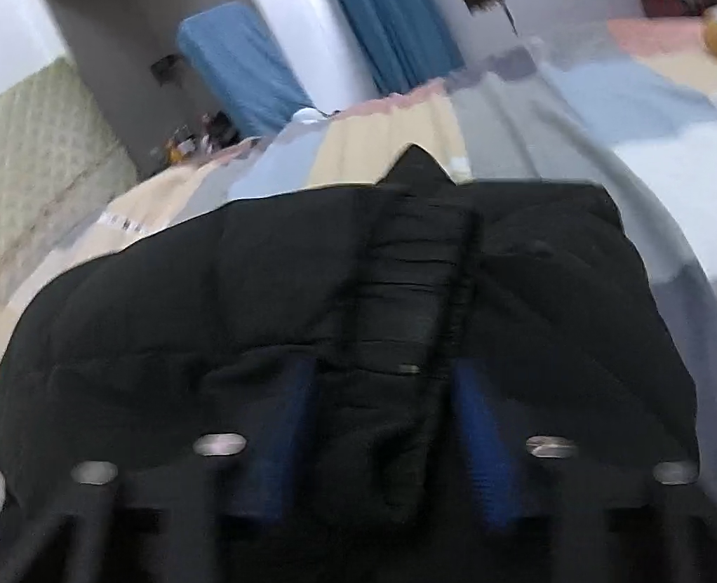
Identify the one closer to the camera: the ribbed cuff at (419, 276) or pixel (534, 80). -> the ribbed cuff at (419, 276)
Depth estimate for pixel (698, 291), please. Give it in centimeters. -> 18.9cm
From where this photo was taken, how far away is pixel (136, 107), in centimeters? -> 115.2cm
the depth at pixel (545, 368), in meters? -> 0.116m
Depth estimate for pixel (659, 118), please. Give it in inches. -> 12.7in
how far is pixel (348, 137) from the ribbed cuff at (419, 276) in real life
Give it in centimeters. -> 55.2cm
